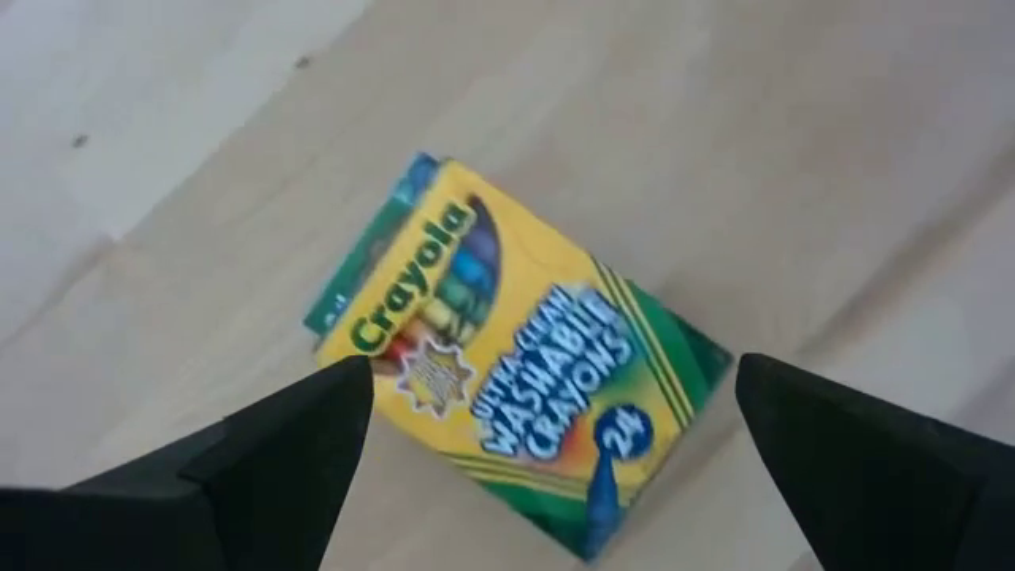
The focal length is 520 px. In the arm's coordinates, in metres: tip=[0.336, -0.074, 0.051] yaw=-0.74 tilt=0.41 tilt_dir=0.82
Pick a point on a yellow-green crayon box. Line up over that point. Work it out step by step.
Yellow-green crayon box: at (524, 381)
Spot straight below the gripper: (548, 365)
Offset right in the picture ≈ -0.007 m
Offset up in the picture ≈ -0.005 m
Picture right, in the arm's axes = (cos(yaw), sin(yaw)) = (cos(-0.74), sin(-0.74)) = (0.738, -0.674)
Picture up, in the arm's axes = (-sin(yaw), cos(yaw)) = (0.674, 0.738)
Move = offset right * picture right + offset up * picture up = -0.007 * (0.738, -0.674) + (-0.005) * (0.674, 0.738) = (-0.009, 0.001) m
Goal = tip + move = (0.336, -0.074) + (-0.009, 0.001) = (0.327, -0.073) m
Distance to move = sqrt((-0.009)^2 + 0.001^2) = 0.009 m
Already lined up (within 0.02 m)? 0.009 < 0.02, so yes
